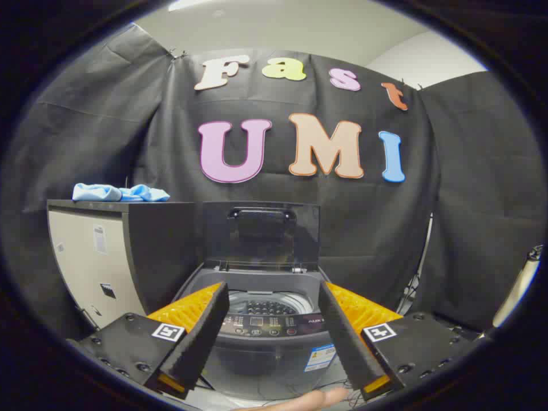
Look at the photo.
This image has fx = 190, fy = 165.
- What's the depth of the surface at (254, 113) in this frame in centimetres? Roughly is fine.
= 69
- what's the real distance the surface at (147, 218) to the dark cabinet at (138, 252)
Answer in centimetres. Roughly is fine.
= 7
- Calculate the distance from the small top-loading washing machine at (268, 337) to the surface at (222, 261). Answer in centimetres. Roughly is fine.
= 33
- Is the small top-loading washing machine at (268, 337) further away from the camera than the surface at (191, 194)?
= no
- how far is it the surface at (191, 194) to the surface at (254, 264)
Answer in centimetres. Roughly is fine.
= 43
- If I drew a straight line from the surface at (254, 113) to the surface at (306, 231), how long would it be in centimetres? Roughly is fine.
= 57
